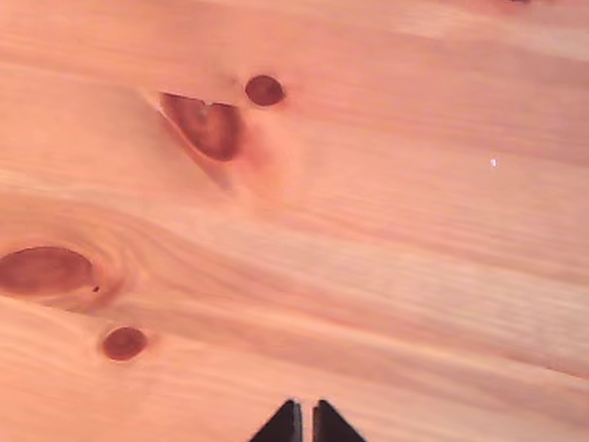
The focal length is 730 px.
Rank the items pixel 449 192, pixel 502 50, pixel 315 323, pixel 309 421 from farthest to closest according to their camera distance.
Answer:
pixel 502 50 → pixel 449 192 → pixel 315 323 → pixel 309 421

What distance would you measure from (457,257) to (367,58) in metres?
0.090

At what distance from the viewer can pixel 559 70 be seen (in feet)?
0.914

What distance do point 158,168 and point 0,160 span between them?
0.060m

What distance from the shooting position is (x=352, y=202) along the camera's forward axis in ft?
0.845

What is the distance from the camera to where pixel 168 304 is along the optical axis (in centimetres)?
24.4

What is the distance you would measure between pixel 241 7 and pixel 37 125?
94 mm

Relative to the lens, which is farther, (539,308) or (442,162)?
(442,162)

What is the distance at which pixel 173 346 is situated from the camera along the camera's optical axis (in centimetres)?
23.6

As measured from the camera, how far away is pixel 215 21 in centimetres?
30.1

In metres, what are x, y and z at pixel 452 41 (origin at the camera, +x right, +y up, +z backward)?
(0.061, 0.069, -0.289)

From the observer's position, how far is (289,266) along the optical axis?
24.7cm

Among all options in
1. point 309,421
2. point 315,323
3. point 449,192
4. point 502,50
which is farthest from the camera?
point 502,50

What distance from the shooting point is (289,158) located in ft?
0.879

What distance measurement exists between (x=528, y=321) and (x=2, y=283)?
177 millimetres

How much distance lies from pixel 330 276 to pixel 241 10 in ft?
0.407

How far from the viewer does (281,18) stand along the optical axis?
300 mm

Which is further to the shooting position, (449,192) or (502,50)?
(502,50)

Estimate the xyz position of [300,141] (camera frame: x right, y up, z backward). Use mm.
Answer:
(2, 29, -271)

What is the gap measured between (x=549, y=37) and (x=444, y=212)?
8.7 cm

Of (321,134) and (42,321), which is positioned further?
(321,134)

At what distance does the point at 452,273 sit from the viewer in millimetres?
242

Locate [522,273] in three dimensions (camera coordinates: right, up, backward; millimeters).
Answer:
(75, -17, -241)
